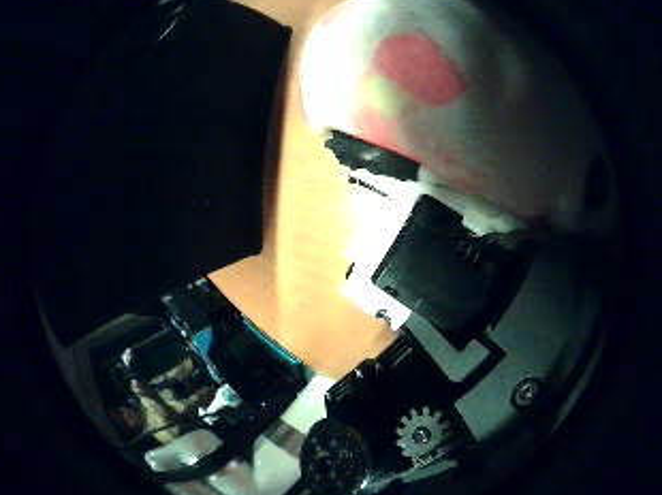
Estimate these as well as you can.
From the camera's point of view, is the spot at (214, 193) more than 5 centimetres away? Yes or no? yes
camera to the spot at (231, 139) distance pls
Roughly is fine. 10 centimetres
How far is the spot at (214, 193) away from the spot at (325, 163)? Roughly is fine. 9 centimetres
